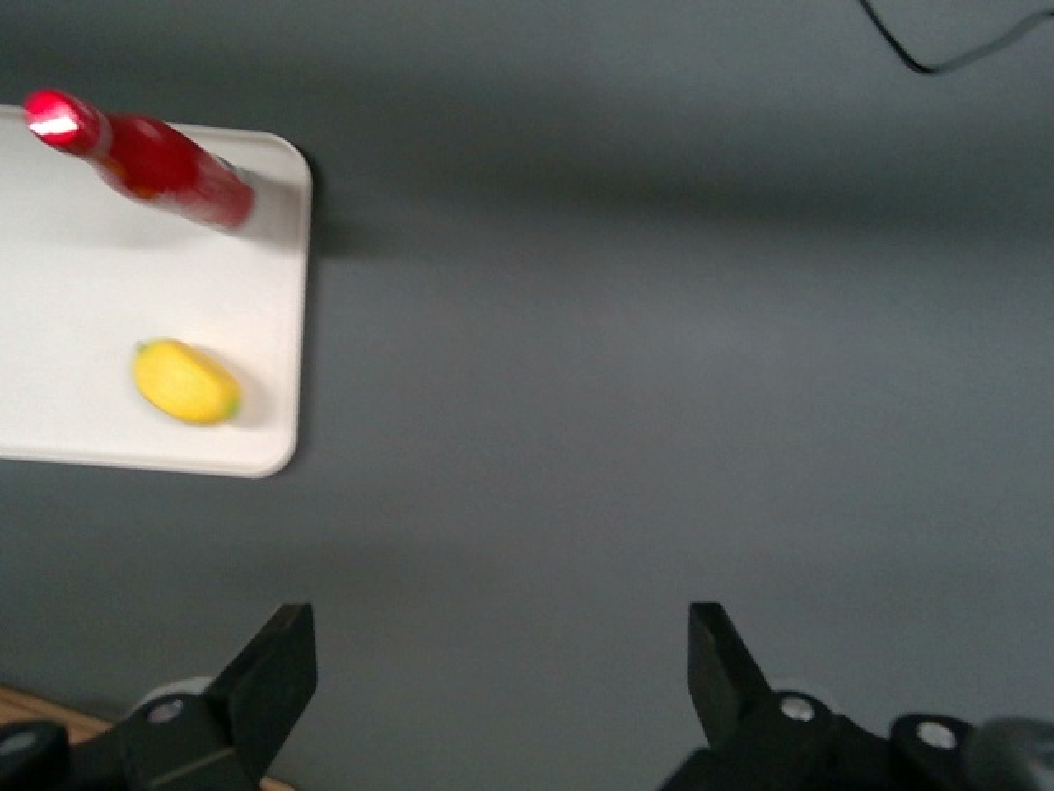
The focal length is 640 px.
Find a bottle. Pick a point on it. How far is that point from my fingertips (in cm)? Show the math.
Where the fingertips would meet: pixel (494, 614), depth: about 15.5 cm
Bottle: pixel (149, 160), depth: about 35.9 cm
Ahead = object depth - fingertip depth = 35.9 - 15.5 = 20.4 cm
Right of the fingertips: about -21.0 cm
Down from the fingertips: about -18.8 cm
Distance = sqrt(ahead^2 + right^2 + down^2) = sqrt(20.4^2 + (-21.0)^2 + (-18.8)^2) = 34.8 cm
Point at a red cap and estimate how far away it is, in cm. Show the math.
Location: (60, 119)
Edge pixels: (50, 143), (73, 97)
Span in pixels = sqrt((73 - 50)^2 + (143 - 97)^2) = 51 px
Physical span: about 2.5 cm
Depth = focal length * physical span / span in pixels = 640 * 2.5 / 51 = 31.4 cm
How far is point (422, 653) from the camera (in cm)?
53.5
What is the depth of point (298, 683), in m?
0.133
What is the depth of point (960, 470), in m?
0.549
